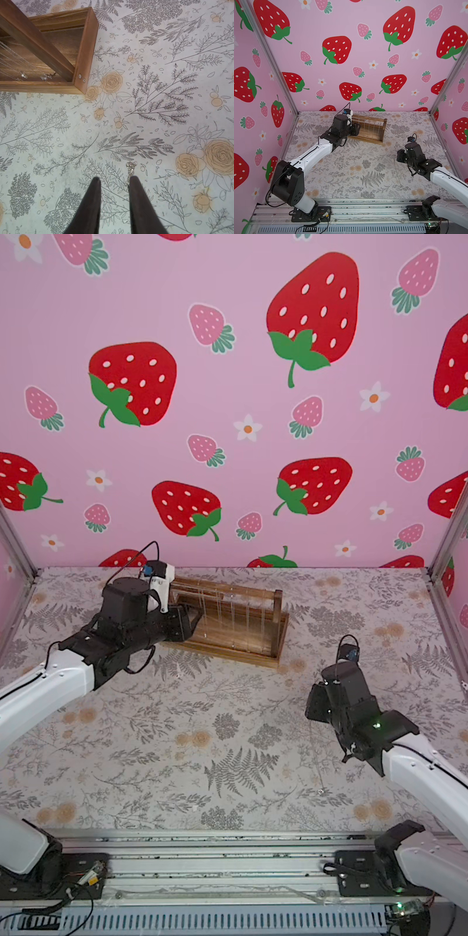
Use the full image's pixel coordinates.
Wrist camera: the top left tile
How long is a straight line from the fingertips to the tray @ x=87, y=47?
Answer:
8.5 in, roughly.
